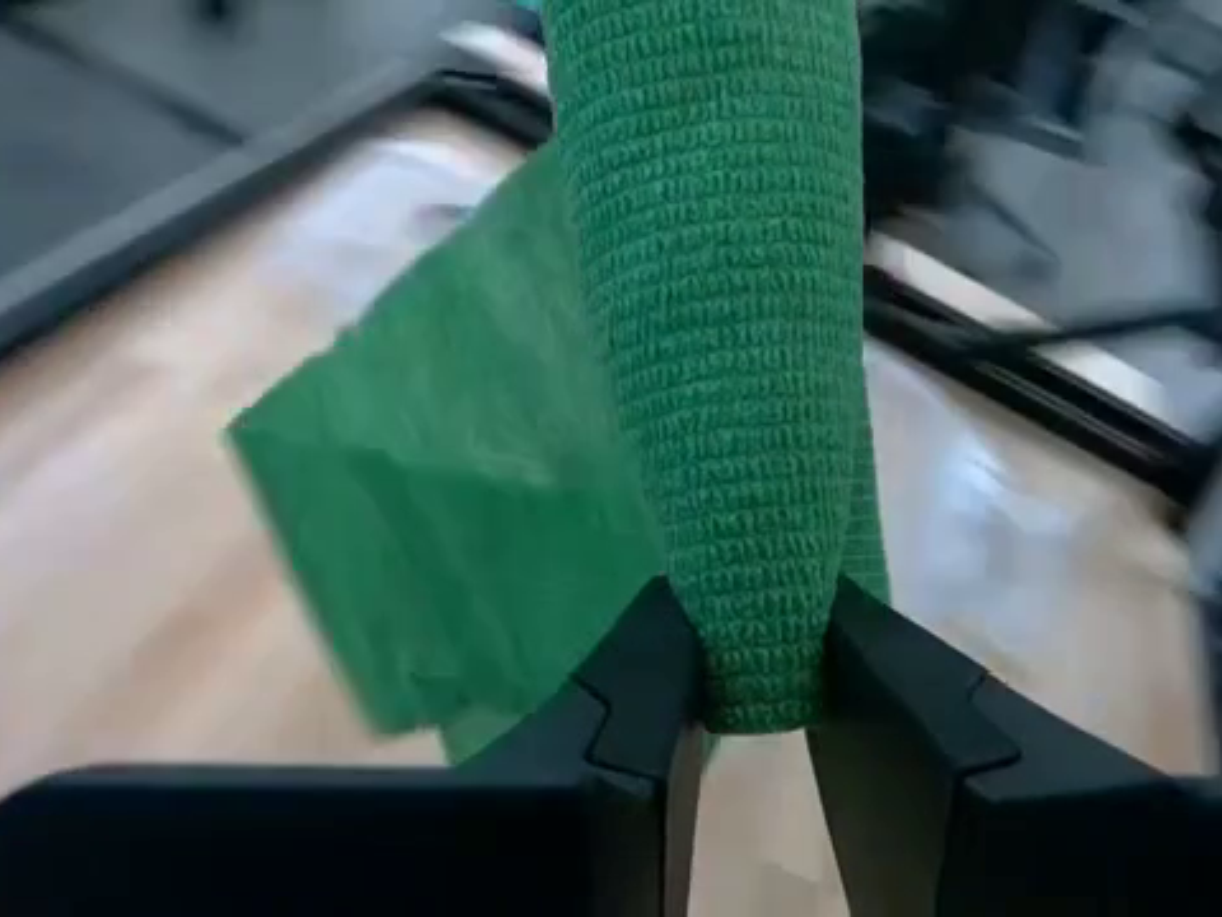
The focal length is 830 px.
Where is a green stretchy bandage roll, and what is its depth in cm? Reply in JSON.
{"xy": [701, 85], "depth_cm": 8.6}
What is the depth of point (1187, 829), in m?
0.036
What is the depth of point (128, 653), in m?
0.357
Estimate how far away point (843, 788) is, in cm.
8.3
